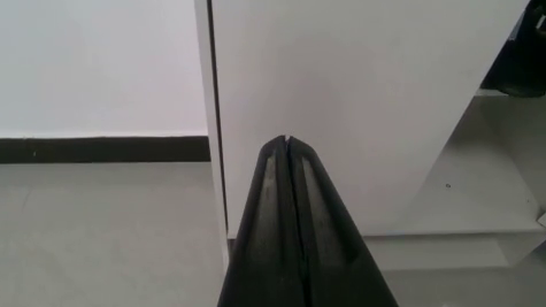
<question>So how far away from us is the surface at column 47, row 96 in this picture? No need to be exact.</question>
<answer>I'd say 21 inches.</answer>
<question>So how far away from us is the surface at column 438, row 152 in this picture? No need to be exact.</question>
<answer>I'd say 13 inches.</answer>
<question>So how far away from us is the surface at column 255, row 119 in this picture? No need to be exact.</question>
<answer>I'd say 12 inches.</answer>
<question>So how far away from us is the surface at column 508, row 229 in this picture? No need to be exact.</question>
<answer>I'd say 19 inches.</answer>
<question>So how far away from us is the surface at column 507, row 164 in this picture? No need to be exact.</question>
<answer>I'd say 21 inches.</answer>
<question>So how far away from us is the surface at column 152, row 101 in this picture? No need to be exact.</question>
<answer>I'd say 21 inches.</answer>
<question>Camera distance of the surface at column 399, row 178? No need to be exact.</question>
<answer>I'd say 14 inches.</answer>
